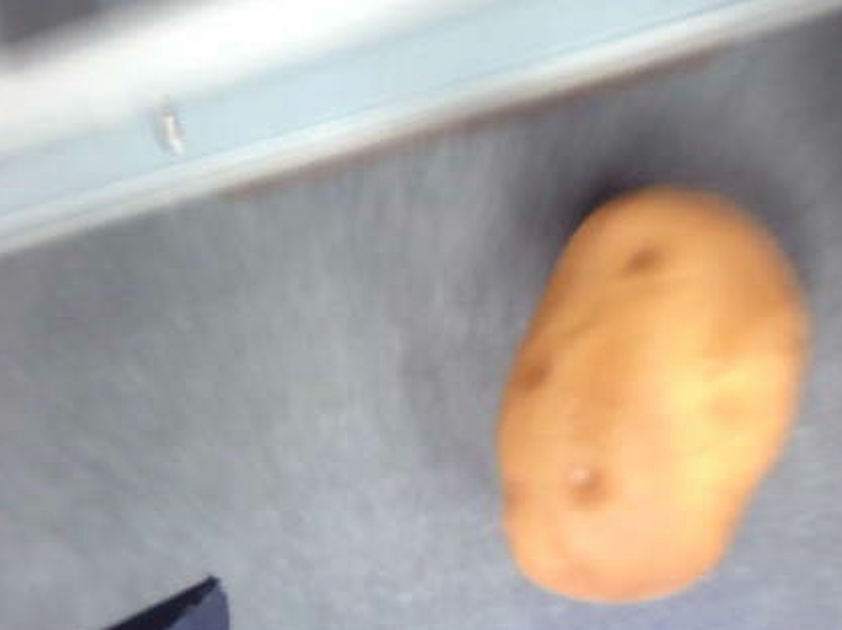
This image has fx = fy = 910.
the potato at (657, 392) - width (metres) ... 0.061
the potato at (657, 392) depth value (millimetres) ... 191
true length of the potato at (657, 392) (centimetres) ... 9.3
